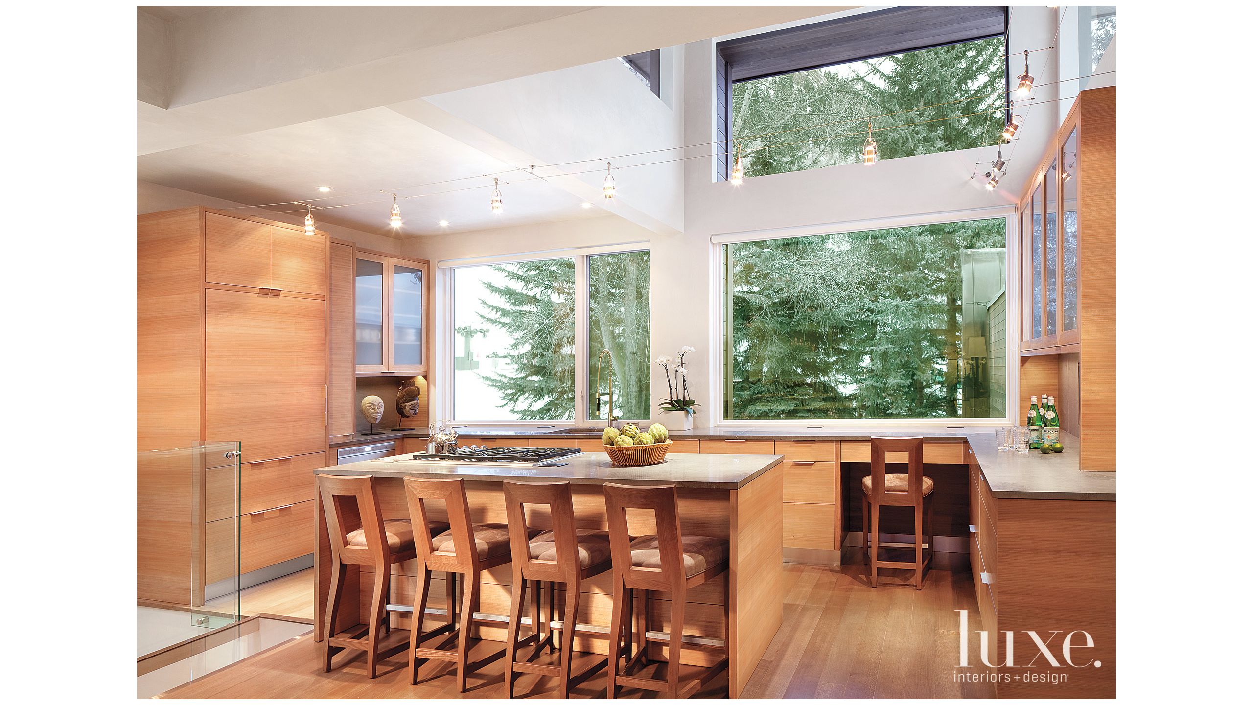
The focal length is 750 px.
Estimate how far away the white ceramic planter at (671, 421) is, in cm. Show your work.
Edge pixels: (654, 420), (693, 420)
Physical size ≈ 30.1 cm
Apparent size = 693 - 654 = 39 px
Depth = focal length · physical size / apparent size = 750 · 30.1 / 39 = 578.8 cm
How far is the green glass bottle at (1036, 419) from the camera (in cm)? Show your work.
Edge pixels: (1036, 396), (1033, 449)
Physical size ≈ 28.1 cm
Apparent size = √((1036 - 1033)² + (449 - 396)²) = 53 px
Depth = focal length · physical size / apparent size = 750 · 28.1 / 53 = 397.6 cm
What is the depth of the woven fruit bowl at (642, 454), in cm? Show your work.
Edge pixels: (604, 449), (672, 444)
Physical size ≈ 31.4 cm
Apparent size = √((672 - 604)² + (449 - 444)²) = 68 px
Depth = focal length · physical size / apparent size = 750 · 31.4 / 68 = 346.3 cm
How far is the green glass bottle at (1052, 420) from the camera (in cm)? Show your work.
Edge pixels: (1050, 396), (1050, 444)
Physical size ≈ 24.4 cm
Apparent size = 444 - 396 = 48 px
Depth = focal length · physical size / apparent size = 750 · 24.4 / 48 = 381.2 cm
